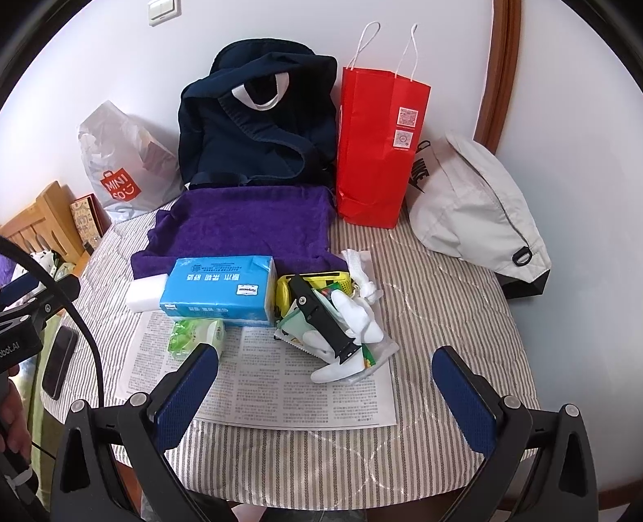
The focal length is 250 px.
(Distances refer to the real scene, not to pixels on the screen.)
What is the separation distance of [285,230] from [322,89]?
311mm

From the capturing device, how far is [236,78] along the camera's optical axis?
1.103 ft

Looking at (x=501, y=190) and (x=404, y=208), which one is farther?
(x=404, y=208)

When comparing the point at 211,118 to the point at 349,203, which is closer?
the point at 349,203

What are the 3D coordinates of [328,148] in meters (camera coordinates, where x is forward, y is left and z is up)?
(0.497, -0.014, 0.238)

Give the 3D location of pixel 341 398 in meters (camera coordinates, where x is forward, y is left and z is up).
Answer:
(0.261, -0.023, -0.159)

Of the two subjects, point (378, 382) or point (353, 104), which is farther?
point (353, 104)

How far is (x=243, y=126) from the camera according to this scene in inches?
16.89

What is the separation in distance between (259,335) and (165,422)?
10.65 inches

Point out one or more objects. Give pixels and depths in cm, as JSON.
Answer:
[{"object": "newspaper", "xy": [279, 388], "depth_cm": 26.9}, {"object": "blue tissue box", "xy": [220, 287], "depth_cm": 30.0}, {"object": "beige bag", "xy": [476, 200], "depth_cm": 31.9}, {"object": "white sponge block", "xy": [146, 292], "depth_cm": 33.1}, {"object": "green tissue pack", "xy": [195, 333], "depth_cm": 28.5}, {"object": "black strap", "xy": [329, 321], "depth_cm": 28.9}]

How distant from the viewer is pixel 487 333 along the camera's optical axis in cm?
31.4

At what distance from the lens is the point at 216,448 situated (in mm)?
212

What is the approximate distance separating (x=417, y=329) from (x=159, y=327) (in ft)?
1.26

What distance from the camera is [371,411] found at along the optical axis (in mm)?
247

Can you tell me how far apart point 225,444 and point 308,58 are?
0.60 meters

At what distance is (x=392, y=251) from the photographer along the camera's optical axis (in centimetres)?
42.9

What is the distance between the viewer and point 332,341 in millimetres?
278

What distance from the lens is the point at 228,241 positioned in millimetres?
437
